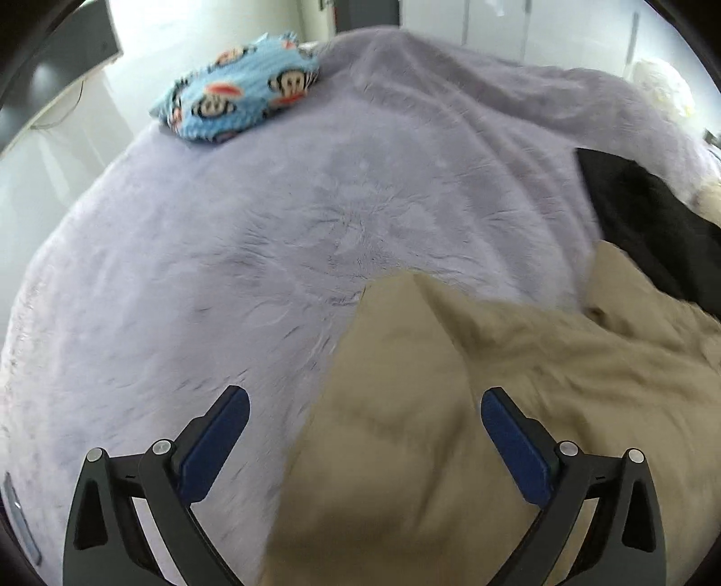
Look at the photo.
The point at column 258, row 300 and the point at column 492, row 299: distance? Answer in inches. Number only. 6.4
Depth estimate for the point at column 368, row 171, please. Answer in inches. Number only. 9.9
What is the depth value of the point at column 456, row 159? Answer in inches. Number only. 10.3
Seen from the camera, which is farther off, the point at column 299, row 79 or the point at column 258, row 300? point at column 299, row 79
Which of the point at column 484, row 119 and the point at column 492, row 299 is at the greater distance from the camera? point at column 484, row 119
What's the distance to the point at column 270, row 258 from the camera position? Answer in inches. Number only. 7.9
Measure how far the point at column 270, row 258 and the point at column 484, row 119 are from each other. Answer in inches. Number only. 14.0
